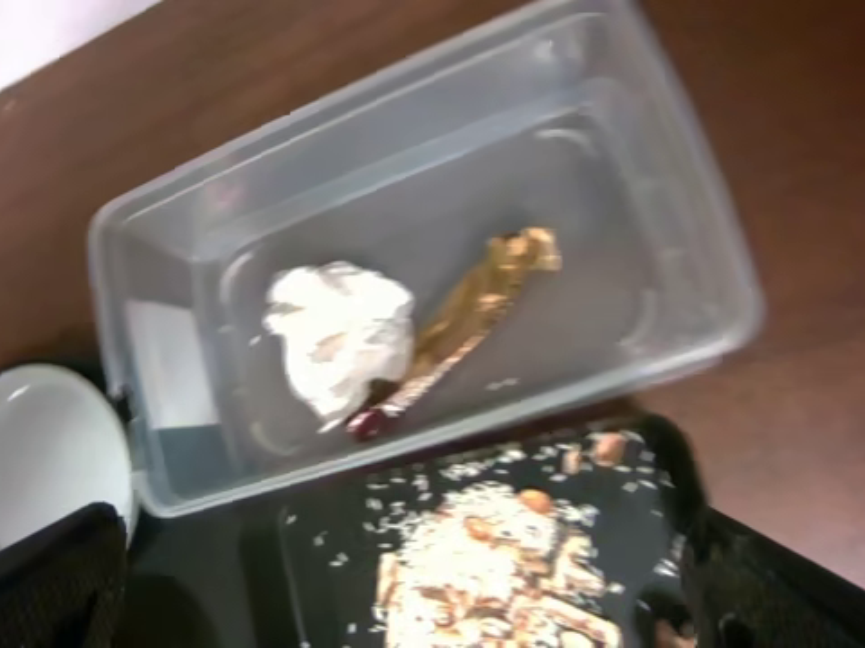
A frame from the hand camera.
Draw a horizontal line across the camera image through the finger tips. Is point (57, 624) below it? Yes.
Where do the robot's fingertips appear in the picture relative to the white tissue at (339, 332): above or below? The robot's fingertips appear below the white tissue at (339, 332) in the picture.
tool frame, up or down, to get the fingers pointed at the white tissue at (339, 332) Go down.
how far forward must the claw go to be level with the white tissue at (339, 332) Estimated 9.5 inches.
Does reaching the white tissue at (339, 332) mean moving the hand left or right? Hmm, left.
